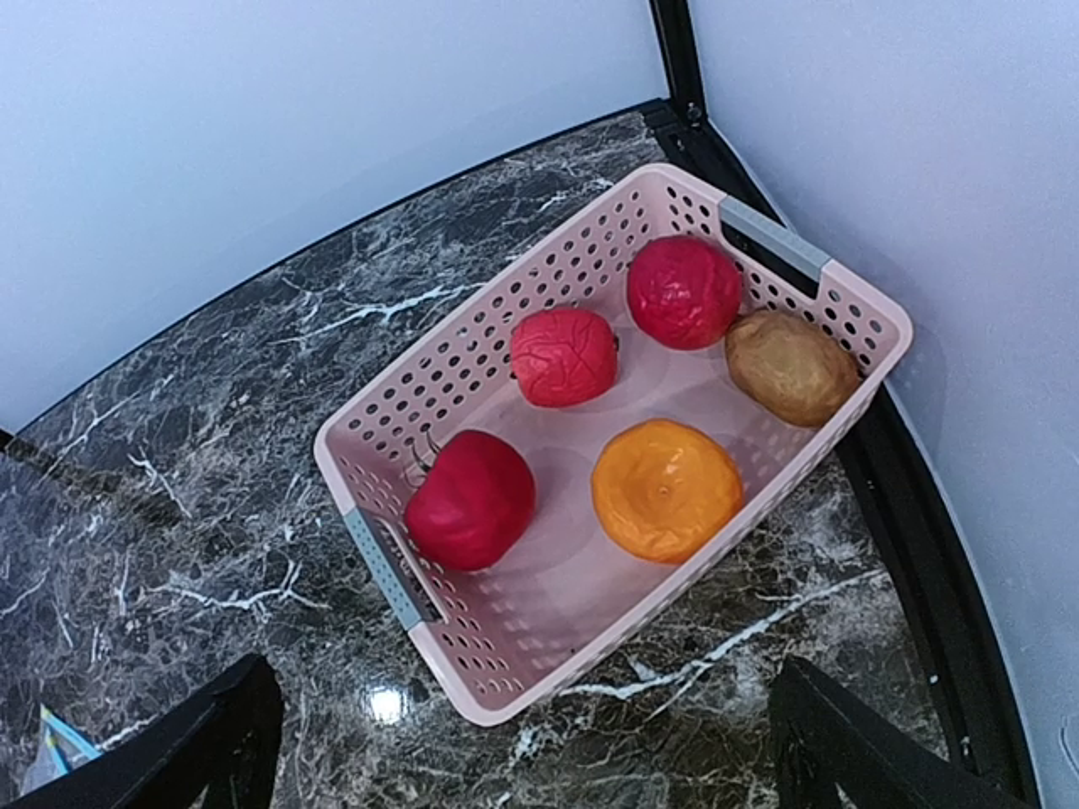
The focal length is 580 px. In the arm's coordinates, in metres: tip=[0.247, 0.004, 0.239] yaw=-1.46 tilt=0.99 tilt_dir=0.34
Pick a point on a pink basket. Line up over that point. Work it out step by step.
Pink basket: at (503, 632)
Where the gripper would land: (663, 693)
Gap right in the image ≈ -0.090 m
Gap up in the image ≈ 0.040 m
Image right, in the arm's axes = (cos(yaw), sin(yaw)) = (cos(-1.46), sin(-1.46)) = (0.111, -0.994)
Image up, in the arm's axes = (-sin(yaw), cos(yaw)) = (0.994, 0.111)
Move = gap right × image right + gap up × image up = -0.090 × (0.111, -0.994) + 0.040 × (0.994, 0.111) = (0.030, 0.094) m
New position = tip + move = (0.247, 0.004) + (0.030, 0.094) = (0.277, 0.098) m
Distance to move = √(0.030² + 0.094²) = 0.099 m
Lined up before moving (within 0.02 m)? 0.099 ≥ 0.02, so no
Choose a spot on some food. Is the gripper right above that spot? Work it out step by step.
Food: at (665, 481)
Where the gripper would land: (663, 693)
Gap right in the image ≈ 0.015 m
Gap up in the image ≈ 0.106 m
Image right, in the arm's axes = (cos(yaw), sin(yaw)) = (cos(-1.46), sin(-1.46)) = (0.111, -0.994)
Image up, in the arm's axes = (-sin(yaw), cos(yaw)) = (0.994, 0.111)
Move = gap right × image right + gap up × image up = 0.015 × (0.111, -0.994) + 0.106 × (0.994, 0.111) = (0.107, -0.003) m
New position = tip + move = (0.247, 0.004) + (0.107, -0.003) = (0.354, 0.001) m
Distance to move = √(0.107² + (-0.003)²) = 0.107 m
Lined up (within 0.02 m)? 0.107 ≥ 0.02, so no
